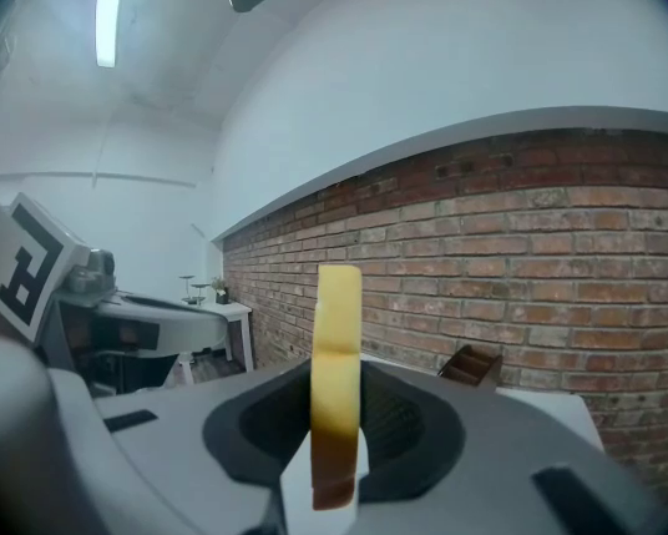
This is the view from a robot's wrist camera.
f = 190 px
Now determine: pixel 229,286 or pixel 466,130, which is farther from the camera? Pixel 229,286, it's more distant.
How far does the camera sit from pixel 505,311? Depth: 0.37 m.
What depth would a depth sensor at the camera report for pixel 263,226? 1.27 m or so.
